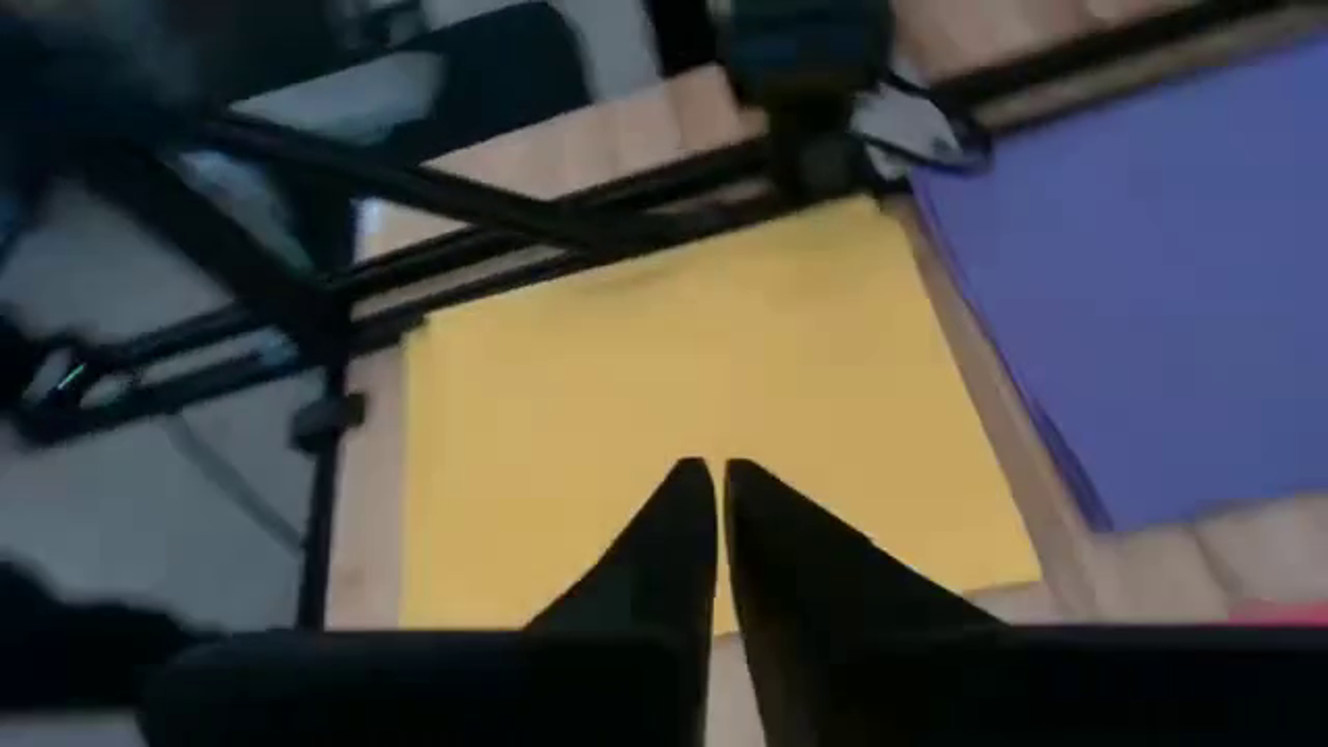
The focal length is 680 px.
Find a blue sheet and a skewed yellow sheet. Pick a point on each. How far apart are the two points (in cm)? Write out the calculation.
Blue sheet: pixel (1131, 241), depth ≈ 36.2 cm
Skewed yellow sheet: pixel (750, 345), depth ≈ 39.8 cm
Offset across the image ≈ 20.9 cm
Depth offset = 39.8 − 36.2 = 3.6 cm
Straight-line distance = √(offset across the image² + depth offset²) = √(20.9² + 3.6²) = 21.2 cm
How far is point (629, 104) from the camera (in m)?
0.536
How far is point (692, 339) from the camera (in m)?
0.410
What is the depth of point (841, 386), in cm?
37.1
